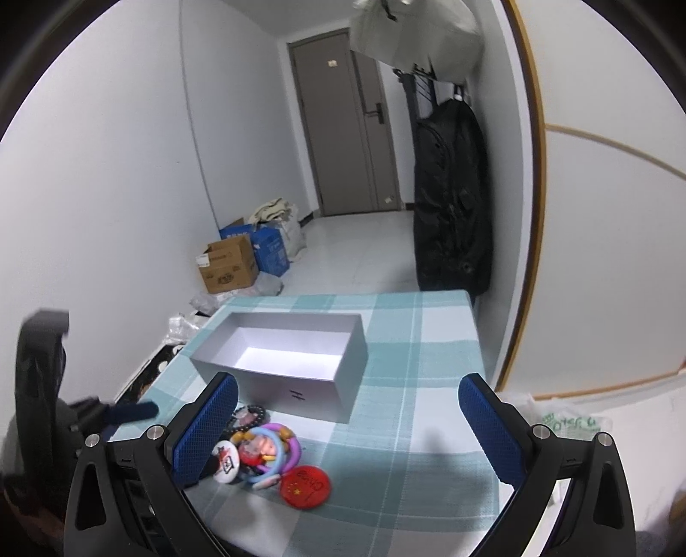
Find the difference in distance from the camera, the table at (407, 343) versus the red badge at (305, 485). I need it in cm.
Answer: Behind the red badge at (305, 485), at a greater camera distance, sits the table at (407, 343), by 14.2 cm.
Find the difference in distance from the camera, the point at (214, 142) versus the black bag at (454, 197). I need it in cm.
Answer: Behind the black bag at (454, 197), at a greater camera distance, sits the point at (214, 142), by 80.2 cm.
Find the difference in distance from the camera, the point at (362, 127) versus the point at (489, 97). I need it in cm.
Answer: Behind the point at (489, 97), at a greater camera distance, sits the point at (362, 127), by 176.6 cm.
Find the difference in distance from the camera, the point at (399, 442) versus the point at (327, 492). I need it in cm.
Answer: Behind the point at (327, 492), at a greater camera distance, sits the point at (399, 442), by 3.5 cm.
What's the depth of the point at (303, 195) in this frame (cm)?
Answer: The point at (303, 195) sits 244.2 cm from the camera.
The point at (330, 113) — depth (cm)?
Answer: The camera's distance to the point at (330, 113) comes out to 204.5 cm.
